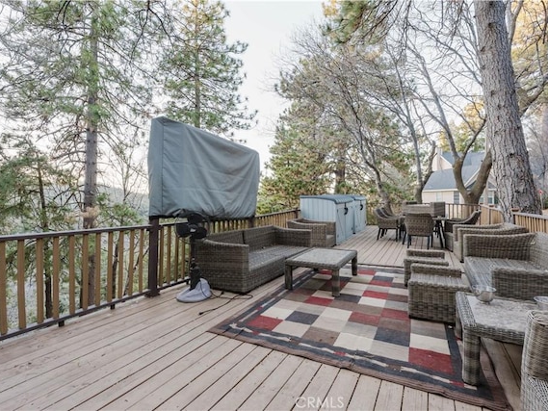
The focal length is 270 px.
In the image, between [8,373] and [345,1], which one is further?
[345,1]

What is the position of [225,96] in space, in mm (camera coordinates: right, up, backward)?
(-1495, 3395, -8469)

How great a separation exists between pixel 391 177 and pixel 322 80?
6013 millimetres

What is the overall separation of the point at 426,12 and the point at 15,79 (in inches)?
365

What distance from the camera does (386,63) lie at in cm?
879

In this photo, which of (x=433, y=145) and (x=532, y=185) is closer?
(x=532, y=185)

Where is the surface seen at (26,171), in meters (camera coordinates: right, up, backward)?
(-4.92, 0.67, -5.48)

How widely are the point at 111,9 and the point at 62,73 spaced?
7.34ft

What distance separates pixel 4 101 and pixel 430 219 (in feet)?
29.4

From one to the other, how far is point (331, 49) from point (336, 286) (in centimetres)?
773

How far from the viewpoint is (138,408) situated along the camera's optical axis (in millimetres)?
1505

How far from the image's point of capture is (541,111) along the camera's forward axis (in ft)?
36.4

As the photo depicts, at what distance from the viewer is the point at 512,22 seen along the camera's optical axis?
268 inches

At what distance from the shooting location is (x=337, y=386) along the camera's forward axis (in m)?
1.65

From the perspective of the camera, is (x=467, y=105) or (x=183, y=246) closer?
(x=183, y=246)

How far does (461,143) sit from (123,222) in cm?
1817

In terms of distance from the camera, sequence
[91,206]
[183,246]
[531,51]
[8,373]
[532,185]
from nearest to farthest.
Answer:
[8,373] < [183,246] < [532,185] < [91,206] < [531,51]

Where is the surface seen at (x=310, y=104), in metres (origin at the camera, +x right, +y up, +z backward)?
(1.49, 4.11, -10.96)

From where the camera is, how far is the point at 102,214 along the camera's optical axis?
5.96 metres

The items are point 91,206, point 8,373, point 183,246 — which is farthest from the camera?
point 91,206

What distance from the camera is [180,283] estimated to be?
3.69m

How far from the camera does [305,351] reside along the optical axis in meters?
2.02

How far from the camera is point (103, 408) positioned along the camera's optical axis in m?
1.51
